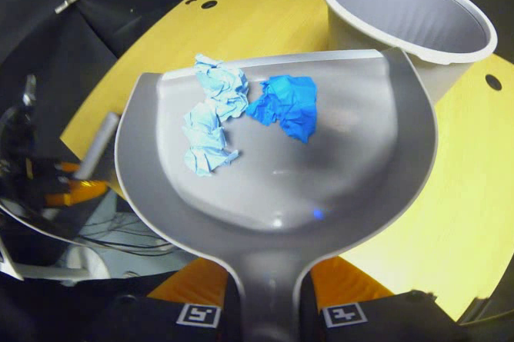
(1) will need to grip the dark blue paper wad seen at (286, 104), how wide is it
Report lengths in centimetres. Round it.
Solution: 4 centimetres
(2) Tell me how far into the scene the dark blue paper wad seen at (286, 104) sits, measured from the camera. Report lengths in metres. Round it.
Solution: 0.16 metres
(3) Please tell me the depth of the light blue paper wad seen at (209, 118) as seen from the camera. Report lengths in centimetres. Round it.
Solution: 17 centimetres
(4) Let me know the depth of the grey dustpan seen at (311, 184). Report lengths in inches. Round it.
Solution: 6 inches
